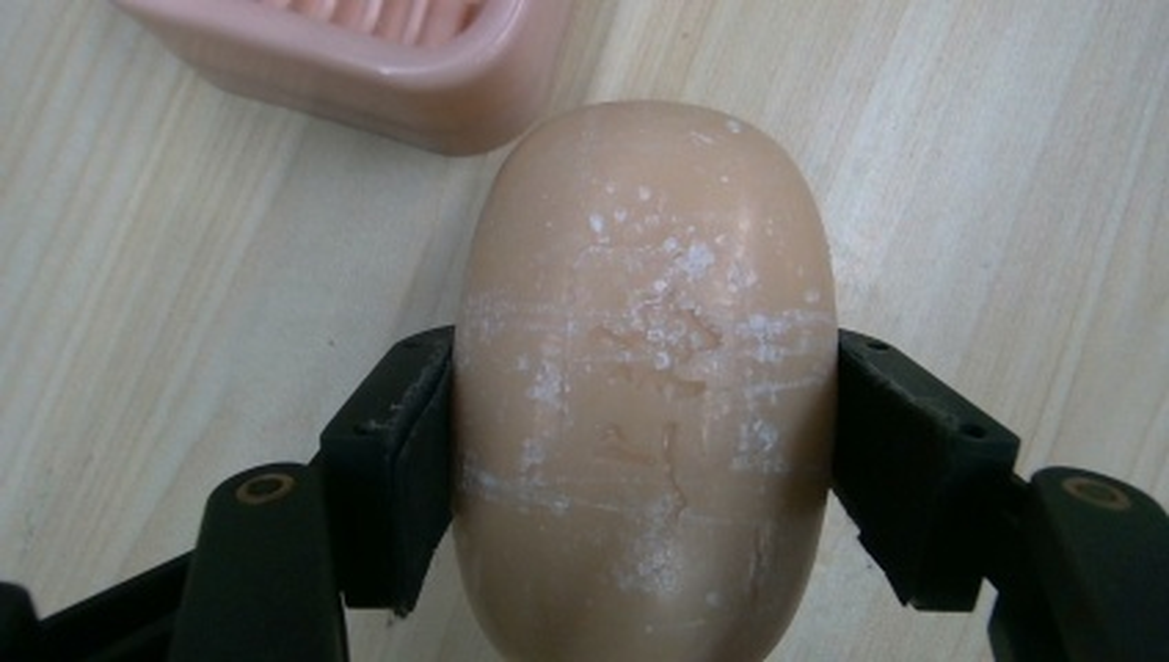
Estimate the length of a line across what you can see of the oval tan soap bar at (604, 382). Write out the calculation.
Actual size ≈ 5.1 cm
Edge pixels: (456, 382), (834, 382)
Size in pixels = 834 - 456 = 378 px
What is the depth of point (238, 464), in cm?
13.2
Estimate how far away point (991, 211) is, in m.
0.134
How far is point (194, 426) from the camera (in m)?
0.132
